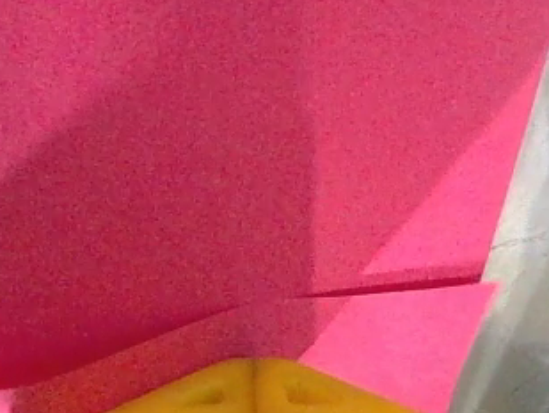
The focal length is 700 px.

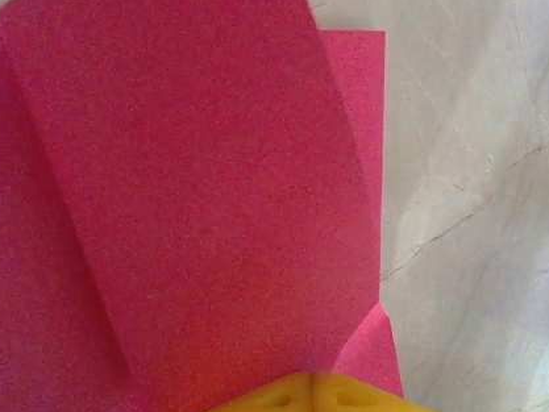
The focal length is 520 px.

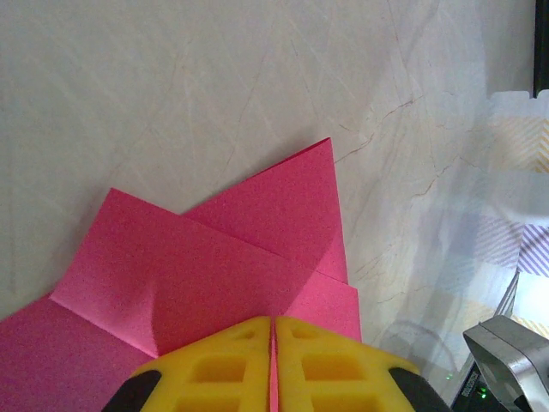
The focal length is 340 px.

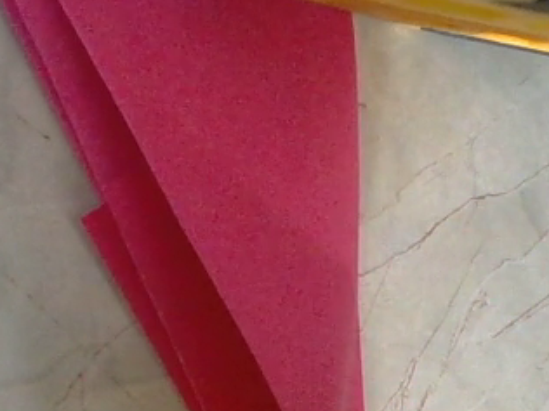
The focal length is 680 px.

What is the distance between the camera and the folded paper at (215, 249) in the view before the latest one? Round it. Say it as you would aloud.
Three inches

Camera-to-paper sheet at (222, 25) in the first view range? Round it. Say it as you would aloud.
Three inches

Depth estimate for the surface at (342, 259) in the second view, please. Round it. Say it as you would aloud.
Three inches

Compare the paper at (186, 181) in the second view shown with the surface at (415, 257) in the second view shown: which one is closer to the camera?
The paper at (186, 181) in the second view shown

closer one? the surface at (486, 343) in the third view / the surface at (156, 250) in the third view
The surface at (156, 250) in the third view

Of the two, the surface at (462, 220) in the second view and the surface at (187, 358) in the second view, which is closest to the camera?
The surface at (187, 358) in the second view

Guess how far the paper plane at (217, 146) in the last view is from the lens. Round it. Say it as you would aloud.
Three inches

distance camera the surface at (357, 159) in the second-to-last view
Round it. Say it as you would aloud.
Five inches

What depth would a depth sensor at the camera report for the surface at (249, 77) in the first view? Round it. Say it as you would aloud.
Three inches

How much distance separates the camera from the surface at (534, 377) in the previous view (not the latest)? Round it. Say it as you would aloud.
Six inches

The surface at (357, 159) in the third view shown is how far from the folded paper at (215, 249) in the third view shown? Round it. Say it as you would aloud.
Three inches

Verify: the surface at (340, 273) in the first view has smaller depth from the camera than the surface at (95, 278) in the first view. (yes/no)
No

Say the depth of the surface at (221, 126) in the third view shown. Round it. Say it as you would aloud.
Three inches

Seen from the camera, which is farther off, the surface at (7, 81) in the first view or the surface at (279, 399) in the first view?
The surface at (279, 399) in the first view

